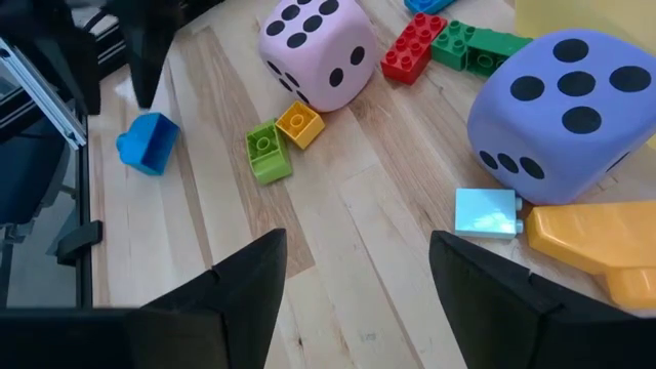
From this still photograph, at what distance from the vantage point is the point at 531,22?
10.49 inches

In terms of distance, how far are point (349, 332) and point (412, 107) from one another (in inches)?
7.75

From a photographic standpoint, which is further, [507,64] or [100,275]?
[100,275]

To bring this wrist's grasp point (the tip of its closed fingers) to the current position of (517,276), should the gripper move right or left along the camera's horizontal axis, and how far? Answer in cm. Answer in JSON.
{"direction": "right", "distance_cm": 3.0}

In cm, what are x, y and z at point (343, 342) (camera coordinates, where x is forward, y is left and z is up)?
(24.2, -1.1, -11.4)

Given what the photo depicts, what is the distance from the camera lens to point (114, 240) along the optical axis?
1.168 feet

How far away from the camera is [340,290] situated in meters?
0.258

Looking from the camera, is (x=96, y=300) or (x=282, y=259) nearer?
(x=282, y=259)

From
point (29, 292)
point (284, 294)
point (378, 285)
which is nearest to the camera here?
point (378, 285)

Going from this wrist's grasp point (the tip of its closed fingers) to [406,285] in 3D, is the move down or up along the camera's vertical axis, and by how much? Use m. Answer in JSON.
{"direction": "down", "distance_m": 0.054}

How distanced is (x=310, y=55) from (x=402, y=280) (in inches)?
7.33

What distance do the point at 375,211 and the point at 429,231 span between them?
1.79 inches

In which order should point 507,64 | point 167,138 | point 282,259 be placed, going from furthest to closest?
point 167,138
point 507,64
point 282,259

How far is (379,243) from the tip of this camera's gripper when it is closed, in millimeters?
158

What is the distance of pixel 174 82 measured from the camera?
0.429 m

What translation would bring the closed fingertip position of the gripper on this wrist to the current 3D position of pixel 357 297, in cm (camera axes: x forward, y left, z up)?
(14.3, -1.1, -6.6)

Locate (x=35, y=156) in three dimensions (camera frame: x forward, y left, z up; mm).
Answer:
(1023, 910, 94)

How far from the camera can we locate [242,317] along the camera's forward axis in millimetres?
67

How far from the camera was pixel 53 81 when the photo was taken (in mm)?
462

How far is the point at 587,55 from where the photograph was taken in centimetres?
18.4

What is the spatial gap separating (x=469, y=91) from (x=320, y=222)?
17.2 centimetres

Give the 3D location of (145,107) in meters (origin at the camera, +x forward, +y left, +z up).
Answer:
(0.260, 0.144, 0.062)

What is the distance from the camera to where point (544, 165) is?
185mm

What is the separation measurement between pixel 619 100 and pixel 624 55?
2.9 cm

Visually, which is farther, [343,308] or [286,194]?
[286,194]

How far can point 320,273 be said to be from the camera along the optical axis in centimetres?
26.9

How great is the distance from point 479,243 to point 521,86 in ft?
0.360
